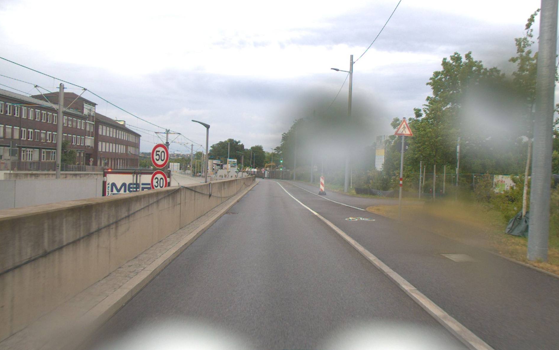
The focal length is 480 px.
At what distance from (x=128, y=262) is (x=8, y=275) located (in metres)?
3.41

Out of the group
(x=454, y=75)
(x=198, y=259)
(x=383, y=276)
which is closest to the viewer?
(x=383, y=276)

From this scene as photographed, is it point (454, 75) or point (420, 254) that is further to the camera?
point (454, 75)

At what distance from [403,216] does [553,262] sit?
28.7 feet

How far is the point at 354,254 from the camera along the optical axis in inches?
361

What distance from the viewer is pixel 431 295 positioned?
234 inches

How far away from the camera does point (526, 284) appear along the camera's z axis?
6603 millimetres

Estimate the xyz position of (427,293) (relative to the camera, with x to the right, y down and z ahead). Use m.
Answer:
(1.87, 1.42, 6.06)

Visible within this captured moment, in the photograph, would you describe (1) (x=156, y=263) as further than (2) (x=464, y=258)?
No

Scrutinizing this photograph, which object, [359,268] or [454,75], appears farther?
[454,75]

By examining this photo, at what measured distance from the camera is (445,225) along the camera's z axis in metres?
14.1

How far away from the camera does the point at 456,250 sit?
9504 mm

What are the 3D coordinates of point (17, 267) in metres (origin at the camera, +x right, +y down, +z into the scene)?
(-2.23, 0.75, 4.10)

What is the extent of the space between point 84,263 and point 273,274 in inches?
112

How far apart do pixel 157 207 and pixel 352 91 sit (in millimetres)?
33089

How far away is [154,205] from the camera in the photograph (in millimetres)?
8971

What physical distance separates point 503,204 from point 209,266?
10.8 meters

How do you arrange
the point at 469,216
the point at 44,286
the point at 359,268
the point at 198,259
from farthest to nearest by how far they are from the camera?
the point at 469,216 → the point at 198,259 → the point at 359,268 → the point at 44,286

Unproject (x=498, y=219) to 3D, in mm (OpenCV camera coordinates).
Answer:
(7959, 1529, 17371)

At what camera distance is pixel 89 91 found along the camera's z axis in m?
37.4

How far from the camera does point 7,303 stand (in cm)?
388

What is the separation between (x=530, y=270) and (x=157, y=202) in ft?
21.6

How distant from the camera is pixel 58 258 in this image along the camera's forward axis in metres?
4.76
